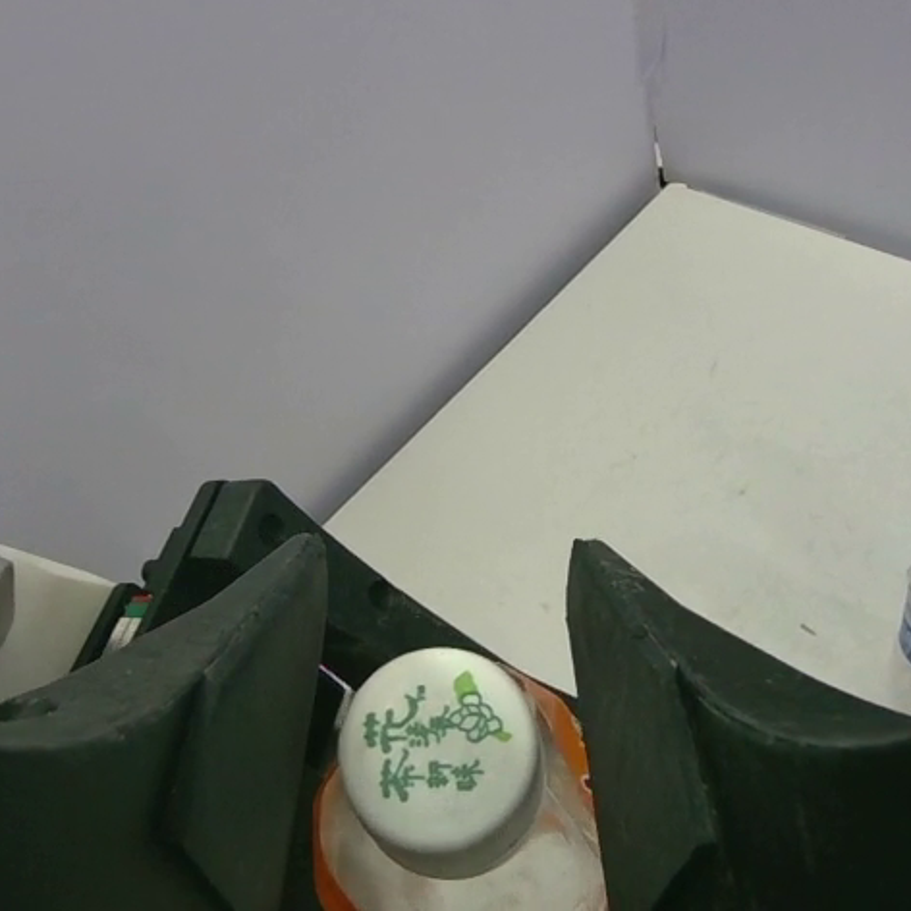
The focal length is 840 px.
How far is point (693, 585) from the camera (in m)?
0.639
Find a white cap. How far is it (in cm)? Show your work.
Pixel: (441, 738)
Edges: (340, 763), (539, 763)
Size in pixels = 539 - 340 = 199 px
Real size: about 3.0 cm
Distance from the camera = focal length * real size / size in pixels = 840 * 3.0 / 199 = 12.7 cm
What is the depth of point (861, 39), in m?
0.642
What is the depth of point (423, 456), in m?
0.798
